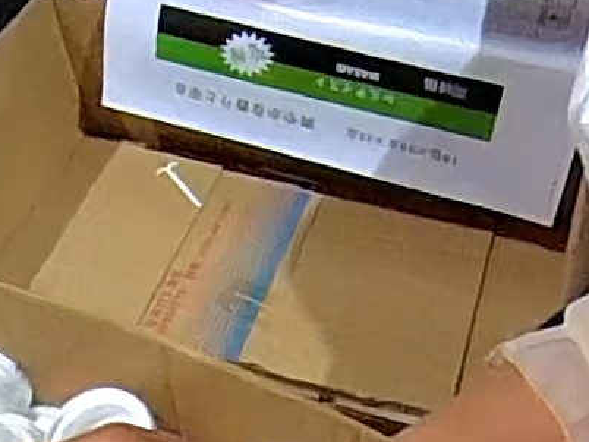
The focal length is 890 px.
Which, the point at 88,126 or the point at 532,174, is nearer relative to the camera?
the point at 532,174

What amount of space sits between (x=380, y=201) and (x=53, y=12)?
477 millimetres

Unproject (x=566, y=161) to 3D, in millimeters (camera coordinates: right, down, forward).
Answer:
(296, -66, 989)

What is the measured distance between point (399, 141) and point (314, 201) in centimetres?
16.4

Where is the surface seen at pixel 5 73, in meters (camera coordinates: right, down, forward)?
(-0.379, -0.192, 1.130)

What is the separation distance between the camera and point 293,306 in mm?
1038

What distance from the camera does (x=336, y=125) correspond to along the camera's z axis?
1.056 meters

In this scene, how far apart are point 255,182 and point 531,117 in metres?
0.372

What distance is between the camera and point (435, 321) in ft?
3.370

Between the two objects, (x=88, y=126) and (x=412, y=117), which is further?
(x=88, y=126)

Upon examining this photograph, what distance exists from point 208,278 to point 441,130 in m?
0.326

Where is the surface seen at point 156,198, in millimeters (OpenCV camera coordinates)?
(-180, -30, 1146)

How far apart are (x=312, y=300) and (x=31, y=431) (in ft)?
1.320

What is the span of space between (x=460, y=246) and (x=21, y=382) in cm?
57.2

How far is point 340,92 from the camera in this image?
1032 mm

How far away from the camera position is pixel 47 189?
125.7 cm

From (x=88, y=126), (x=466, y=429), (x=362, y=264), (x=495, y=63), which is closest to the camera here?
(x=466, y=429)

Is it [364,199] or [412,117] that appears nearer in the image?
[412,117]

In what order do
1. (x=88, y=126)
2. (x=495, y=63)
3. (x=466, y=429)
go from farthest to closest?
(x=88, y=126)
(x=495, y=63)
(x=466, y=429)

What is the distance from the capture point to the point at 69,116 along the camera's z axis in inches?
46.78

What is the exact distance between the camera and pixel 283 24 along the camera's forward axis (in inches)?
39.95

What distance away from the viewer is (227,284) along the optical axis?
42.55 inches

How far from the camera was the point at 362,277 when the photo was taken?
1065mm
